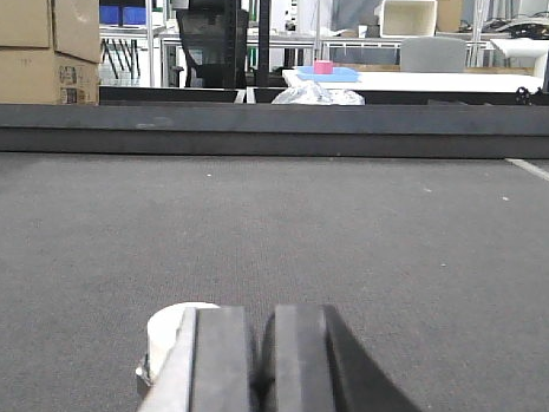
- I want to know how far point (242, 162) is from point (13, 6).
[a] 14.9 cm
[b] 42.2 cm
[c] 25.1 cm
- b
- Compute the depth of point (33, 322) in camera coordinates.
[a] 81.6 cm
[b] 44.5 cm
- b
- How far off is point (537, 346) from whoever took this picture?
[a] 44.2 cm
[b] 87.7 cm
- a
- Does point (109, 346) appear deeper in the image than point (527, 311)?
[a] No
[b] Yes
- a
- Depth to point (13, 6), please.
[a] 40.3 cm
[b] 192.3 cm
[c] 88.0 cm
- c
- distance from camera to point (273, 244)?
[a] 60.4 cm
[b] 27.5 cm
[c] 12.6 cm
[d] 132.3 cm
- a
